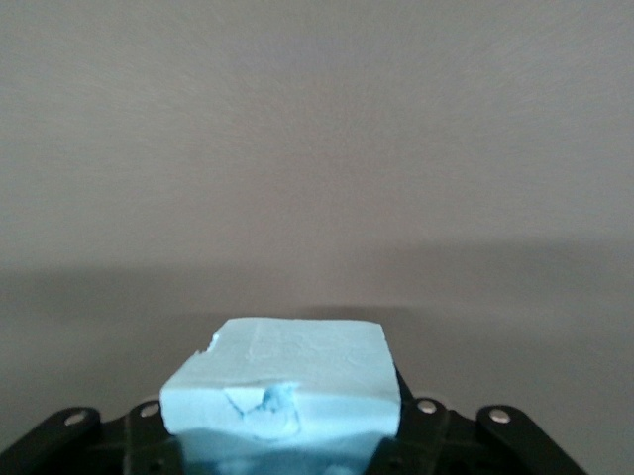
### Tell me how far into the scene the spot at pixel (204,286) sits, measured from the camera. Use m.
0.217m.

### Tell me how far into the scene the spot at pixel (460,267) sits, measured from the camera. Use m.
0.213m.

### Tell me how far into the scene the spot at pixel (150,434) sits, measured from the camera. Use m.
0.101m.

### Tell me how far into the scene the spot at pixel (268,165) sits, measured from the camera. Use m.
0.206m.

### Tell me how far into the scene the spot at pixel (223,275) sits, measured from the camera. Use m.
0.216m.

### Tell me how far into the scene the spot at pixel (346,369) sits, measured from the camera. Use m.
0.113m.

